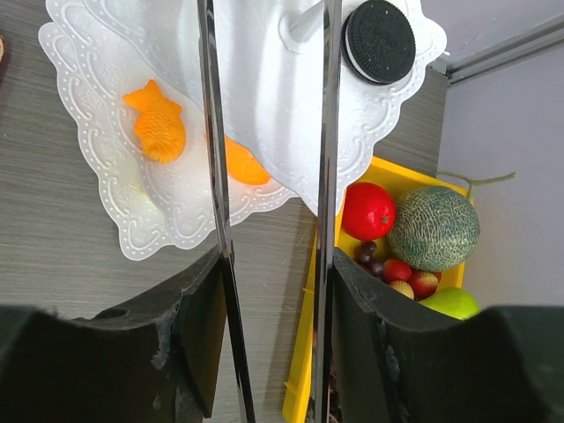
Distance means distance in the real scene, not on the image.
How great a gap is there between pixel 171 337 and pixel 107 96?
0.226 metres

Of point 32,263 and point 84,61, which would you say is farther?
point 32,263

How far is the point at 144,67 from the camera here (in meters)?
0.259

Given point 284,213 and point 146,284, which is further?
point 284,213

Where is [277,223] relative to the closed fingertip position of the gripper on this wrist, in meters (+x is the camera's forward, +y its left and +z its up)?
(0.305, 0.005, 0.002)

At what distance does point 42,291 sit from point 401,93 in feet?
1.215

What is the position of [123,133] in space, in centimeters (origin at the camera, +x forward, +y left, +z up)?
(24.4, 11.4, 5.5)

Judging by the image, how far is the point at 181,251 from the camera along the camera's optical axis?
0.401 metres

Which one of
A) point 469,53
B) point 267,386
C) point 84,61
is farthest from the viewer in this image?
point 469,53

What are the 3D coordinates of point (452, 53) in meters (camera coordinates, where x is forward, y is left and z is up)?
(0.587, -0.290, 0.271)

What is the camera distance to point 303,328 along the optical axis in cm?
45.5

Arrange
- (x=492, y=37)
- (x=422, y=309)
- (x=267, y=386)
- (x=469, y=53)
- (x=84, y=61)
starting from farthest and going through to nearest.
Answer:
(x=469, y=53) → (x=492, y=37) → (x=267, y=386) → (x=84, y=61) → (x=422, y=309)

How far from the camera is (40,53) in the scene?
0.338 metres

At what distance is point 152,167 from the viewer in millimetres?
254

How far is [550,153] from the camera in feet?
1.543

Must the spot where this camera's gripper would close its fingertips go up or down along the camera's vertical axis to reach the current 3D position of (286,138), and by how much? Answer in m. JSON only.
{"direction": "up", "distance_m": 0.054}

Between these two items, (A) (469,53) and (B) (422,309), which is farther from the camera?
(A) (469,53)

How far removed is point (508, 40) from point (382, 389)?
25.42 inches

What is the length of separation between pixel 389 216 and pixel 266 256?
167mm

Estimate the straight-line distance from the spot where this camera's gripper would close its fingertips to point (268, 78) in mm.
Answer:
86

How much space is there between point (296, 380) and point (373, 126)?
361mm

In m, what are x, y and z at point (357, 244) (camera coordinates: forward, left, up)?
(0.504, -0.108, -0.049)

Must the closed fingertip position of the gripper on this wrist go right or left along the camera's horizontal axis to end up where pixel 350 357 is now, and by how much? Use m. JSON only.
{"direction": "right", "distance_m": 0.021}

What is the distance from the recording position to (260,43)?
0.557 ft

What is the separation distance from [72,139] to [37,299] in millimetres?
164

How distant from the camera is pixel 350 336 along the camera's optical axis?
9.2 cm

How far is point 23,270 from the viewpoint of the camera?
0.334 meters
